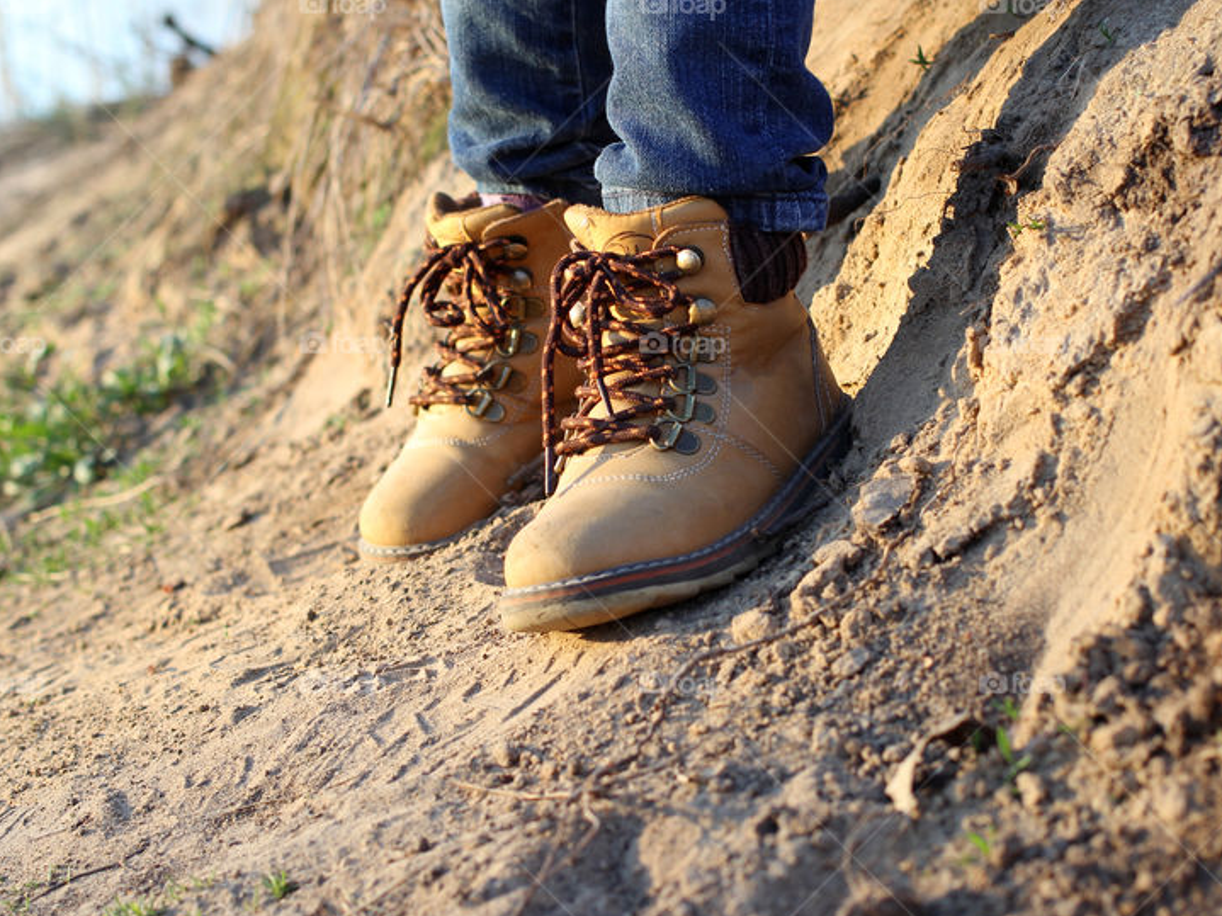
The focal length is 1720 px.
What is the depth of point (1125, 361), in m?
0.791
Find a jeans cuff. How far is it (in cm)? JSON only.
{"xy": [738, 208], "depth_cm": 88.1}
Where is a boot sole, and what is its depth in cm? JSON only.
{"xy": [682, 566], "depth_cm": 83.8}
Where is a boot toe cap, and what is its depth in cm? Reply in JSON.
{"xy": [424, 502], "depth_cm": 99.1}
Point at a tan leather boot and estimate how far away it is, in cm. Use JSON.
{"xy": [668, 424], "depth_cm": 87.7}
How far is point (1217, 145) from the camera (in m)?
0.798
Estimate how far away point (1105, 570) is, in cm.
74.7
